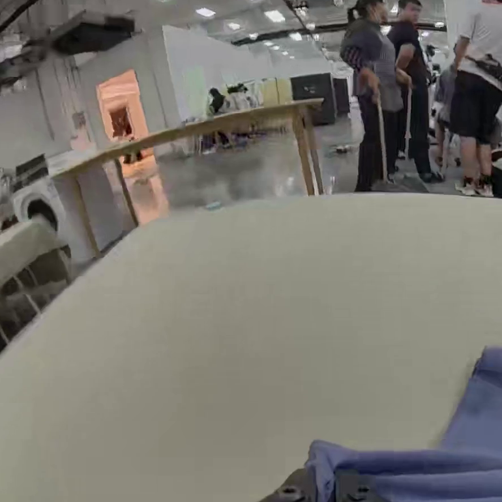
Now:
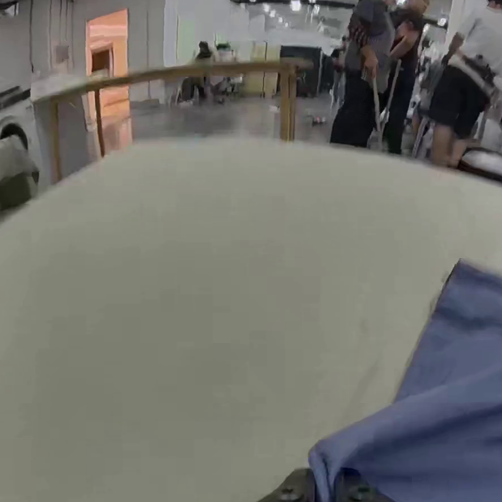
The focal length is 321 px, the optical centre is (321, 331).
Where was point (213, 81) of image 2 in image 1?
[231, 127]
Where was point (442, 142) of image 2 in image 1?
[469, 152]
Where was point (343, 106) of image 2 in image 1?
[363, 131]
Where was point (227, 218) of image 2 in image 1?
[255, 312]
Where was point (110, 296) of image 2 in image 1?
[142, 429]
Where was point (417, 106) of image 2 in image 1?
[438, 116]
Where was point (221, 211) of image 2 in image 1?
[249, 302]
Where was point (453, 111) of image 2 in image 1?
[473, 121]
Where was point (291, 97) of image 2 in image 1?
[308, 139]
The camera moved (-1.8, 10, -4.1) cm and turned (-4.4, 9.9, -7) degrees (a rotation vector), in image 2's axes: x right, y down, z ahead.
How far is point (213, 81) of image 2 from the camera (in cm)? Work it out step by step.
Same point in image 1: (231, 127)
Lens distortion: too large to triangulate
Depth by eye ~ 441.0 cm
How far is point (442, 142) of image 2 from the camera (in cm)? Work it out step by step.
Same point in image 1: (469, 152)
Lens distortion: too large to triangulate
Depth by eye ~ 202.7 cm
